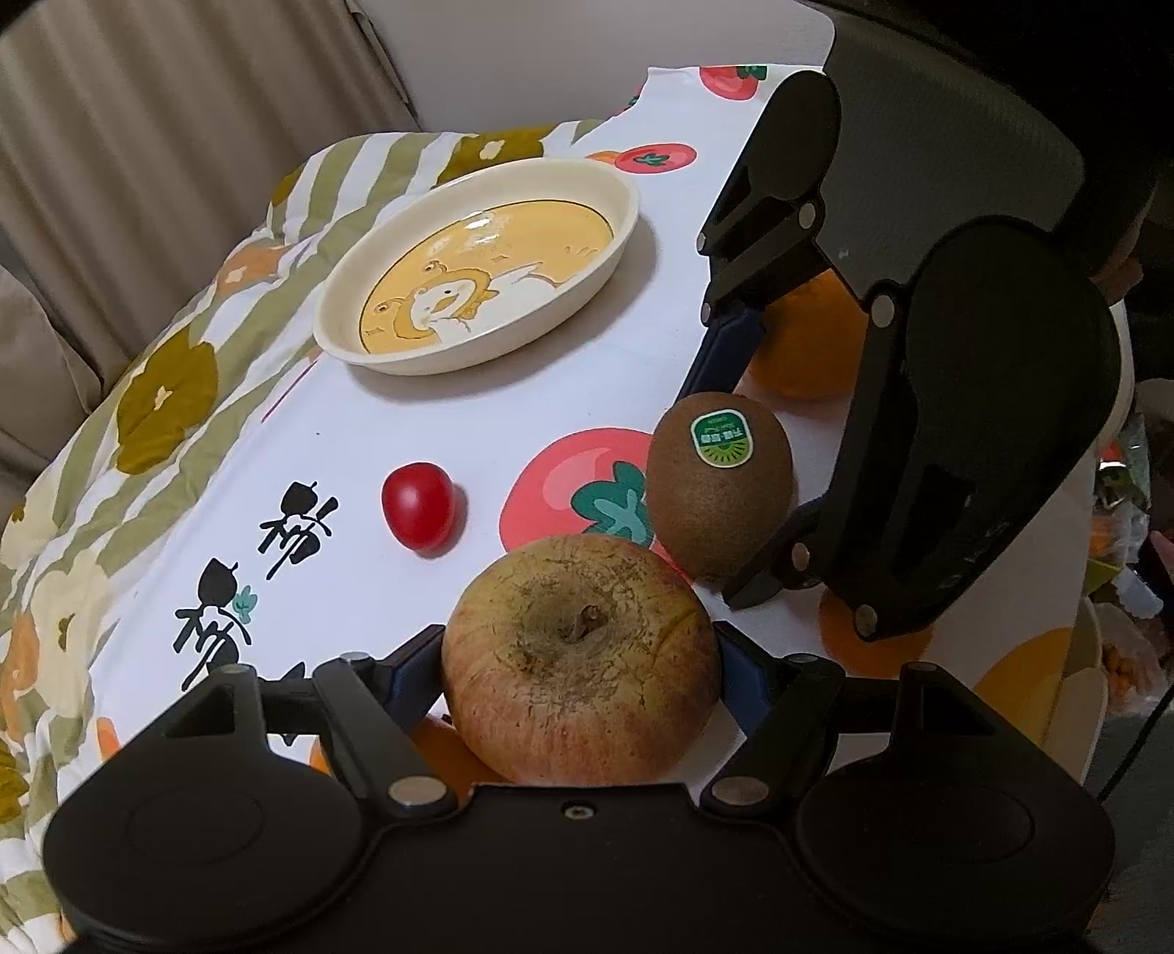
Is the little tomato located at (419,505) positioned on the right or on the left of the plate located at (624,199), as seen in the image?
left
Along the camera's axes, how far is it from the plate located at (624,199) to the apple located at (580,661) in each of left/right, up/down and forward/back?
left: 0.024 meters; down: 0.201 meters; back: 0.150 meters
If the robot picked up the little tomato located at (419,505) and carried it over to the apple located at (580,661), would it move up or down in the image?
down
